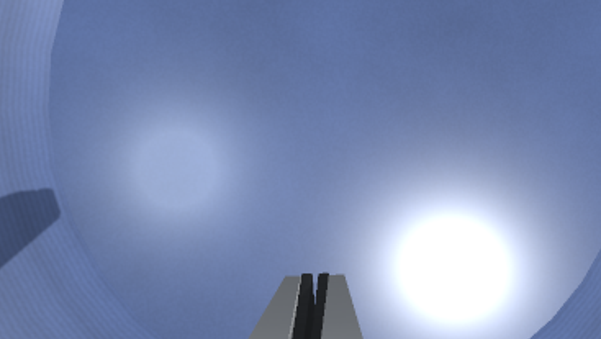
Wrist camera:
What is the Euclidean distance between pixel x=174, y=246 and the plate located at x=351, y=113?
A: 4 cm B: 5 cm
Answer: B: 5 cm
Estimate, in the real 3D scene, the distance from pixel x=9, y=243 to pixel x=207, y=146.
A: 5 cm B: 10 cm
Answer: A: 5 cm
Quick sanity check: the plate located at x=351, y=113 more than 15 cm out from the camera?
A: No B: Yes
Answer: B: Yes
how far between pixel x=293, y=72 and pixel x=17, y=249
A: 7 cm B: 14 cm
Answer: A: 7 cm
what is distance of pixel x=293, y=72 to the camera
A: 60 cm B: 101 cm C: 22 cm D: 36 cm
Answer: C: 22 cm
